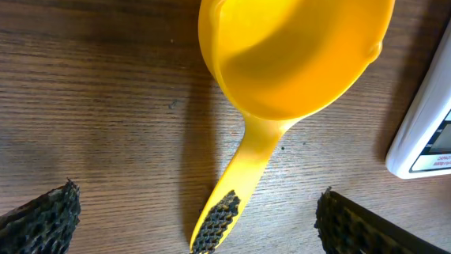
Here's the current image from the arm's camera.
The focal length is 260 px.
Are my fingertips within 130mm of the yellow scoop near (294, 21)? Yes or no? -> yes
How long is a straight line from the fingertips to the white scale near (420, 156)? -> 149mm.
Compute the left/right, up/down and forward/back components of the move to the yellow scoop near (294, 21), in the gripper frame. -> Right: 39mm, up: 59mm, forward: 41mm.
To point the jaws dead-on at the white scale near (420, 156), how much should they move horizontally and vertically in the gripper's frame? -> Right: 136mm, down: 22mm.
